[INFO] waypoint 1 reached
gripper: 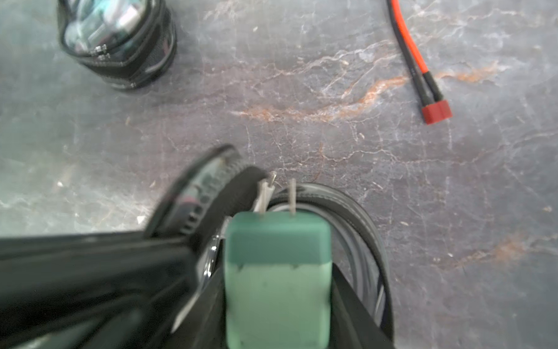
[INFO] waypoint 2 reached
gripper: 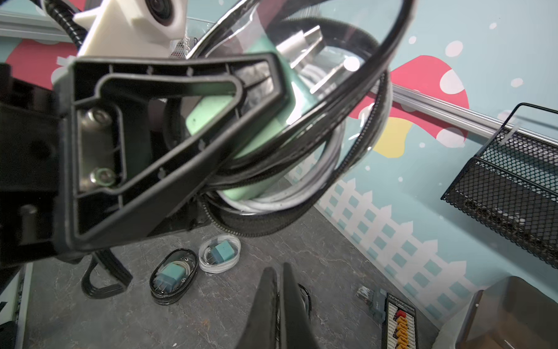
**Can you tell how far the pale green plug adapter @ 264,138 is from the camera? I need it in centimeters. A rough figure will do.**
7

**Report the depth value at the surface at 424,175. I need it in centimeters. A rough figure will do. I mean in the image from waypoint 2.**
51

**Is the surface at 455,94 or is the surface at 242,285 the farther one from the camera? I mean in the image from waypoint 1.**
surface at 455,94

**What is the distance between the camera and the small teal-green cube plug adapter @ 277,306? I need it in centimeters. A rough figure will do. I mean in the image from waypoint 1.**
8

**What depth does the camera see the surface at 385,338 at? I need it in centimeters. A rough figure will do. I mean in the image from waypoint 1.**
6

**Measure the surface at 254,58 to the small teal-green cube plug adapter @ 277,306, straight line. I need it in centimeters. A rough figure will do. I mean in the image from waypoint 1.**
15

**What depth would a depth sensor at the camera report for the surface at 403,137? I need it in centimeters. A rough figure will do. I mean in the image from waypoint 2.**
53

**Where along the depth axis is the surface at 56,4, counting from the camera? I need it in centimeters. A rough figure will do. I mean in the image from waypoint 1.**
18

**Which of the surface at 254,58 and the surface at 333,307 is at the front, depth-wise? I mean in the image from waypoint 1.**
surface at 333,307

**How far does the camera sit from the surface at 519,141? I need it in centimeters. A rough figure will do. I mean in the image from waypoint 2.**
36

